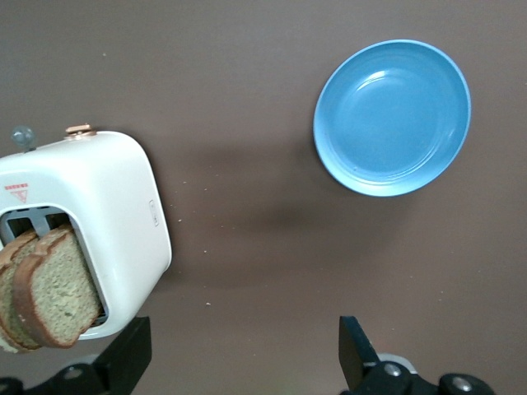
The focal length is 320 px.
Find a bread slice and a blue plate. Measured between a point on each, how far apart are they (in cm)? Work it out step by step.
Bread slice: at (55, 298), depth ≈ 30.4 cm
Blue plate: at (392, 113), depth ≈ 42.4 cm
Difference across the image ≈ 42.7 cm
Depth difference = 42.4 - 30.4 = 12.0 cm
Straight-line distance = √(difference across the image² + depth difference²) = √(42.7² + 12.0²) = 44.4 cm
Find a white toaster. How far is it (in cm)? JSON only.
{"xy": [90, 180], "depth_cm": 32.5}
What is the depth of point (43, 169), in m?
0.306
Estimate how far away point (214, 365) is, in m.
0.596
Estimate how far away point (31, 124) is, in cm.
45.2
